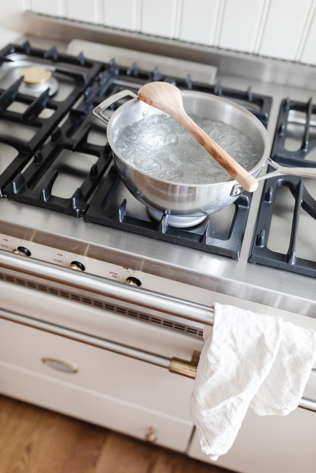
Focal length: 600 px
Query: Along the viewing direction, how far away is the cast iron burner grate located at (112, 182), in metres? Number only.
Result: 1.062
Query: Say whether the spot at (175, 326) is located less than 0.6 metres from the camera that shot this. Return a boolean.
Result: false
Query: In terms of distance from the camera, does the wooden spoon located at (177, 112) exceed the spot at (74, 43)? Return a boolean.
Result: false
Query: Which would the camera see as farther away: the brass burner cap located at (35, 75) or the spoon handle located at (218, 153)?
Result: brass burner cap
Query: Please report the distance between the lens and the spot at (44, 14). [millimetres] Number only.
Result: 1438
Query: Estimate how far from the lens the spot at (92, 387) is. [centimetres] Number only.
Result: 129.9
